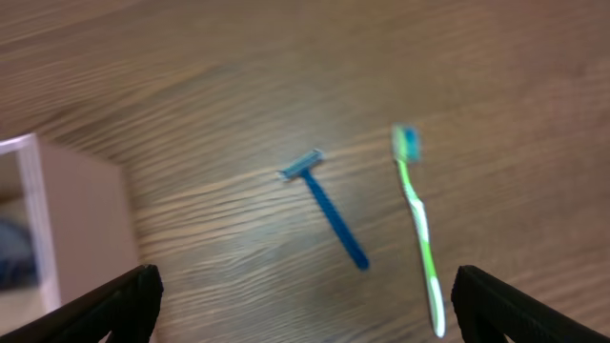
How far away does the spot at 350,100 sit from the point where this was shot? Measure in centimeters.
31.2 cm
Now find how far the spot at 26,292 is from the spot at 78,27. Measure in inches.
10.8 in
